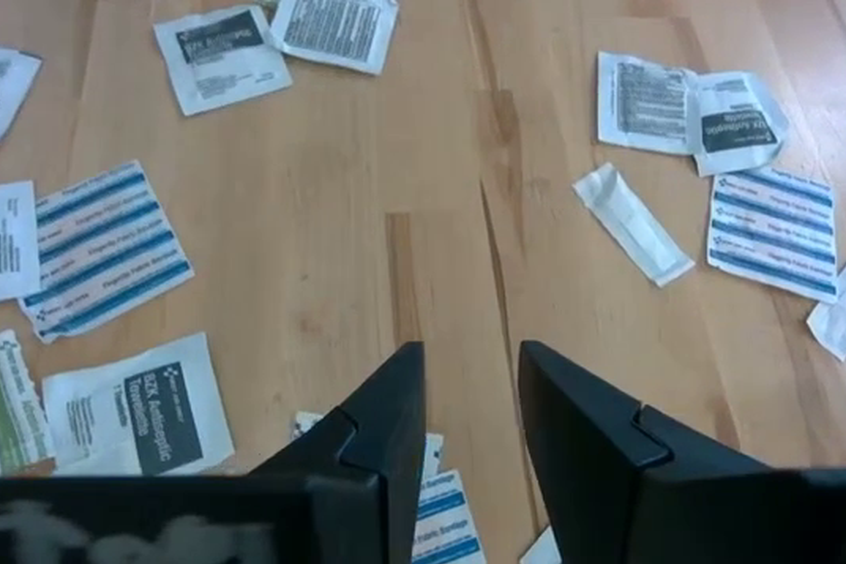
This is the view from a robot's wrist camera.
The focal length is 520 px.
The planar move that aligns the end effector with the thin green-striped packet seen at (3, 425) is 15.9 centimeters left and 5.2 centimeters down.
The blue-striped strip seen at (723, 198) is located 18.7 centimeters from the end effector's fingertips.
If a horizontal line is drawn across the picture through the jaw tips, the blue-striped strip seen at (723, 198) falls above it.
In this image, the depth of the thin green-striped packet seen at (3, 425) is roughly 17.5 centimeters.
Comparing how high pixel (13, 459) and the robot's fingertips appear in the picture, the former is lower.
